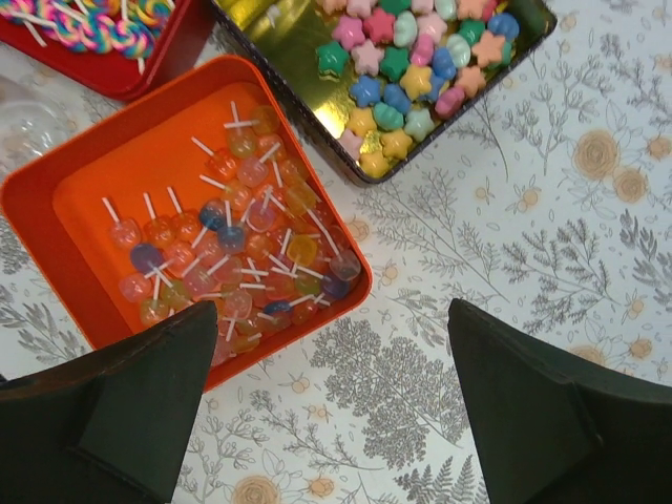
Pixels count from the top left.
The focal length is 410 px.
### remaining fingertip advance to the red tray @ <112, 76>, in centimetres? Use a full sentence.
In the pointing direction, the distance still to close between the jaws and the red tray @ <112, 76> is 21.2 centimetres.

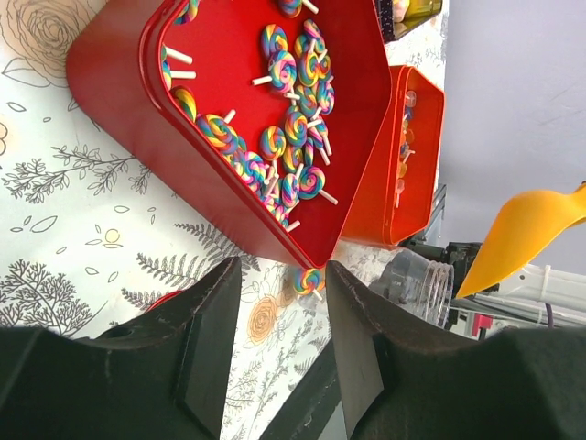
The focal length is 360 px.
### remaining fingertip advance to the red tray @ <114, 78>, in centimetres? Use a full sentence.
In the pointing direction, the distance still to close between the jaws and the red tray @ <114, 78> is 4.4 centimetres.

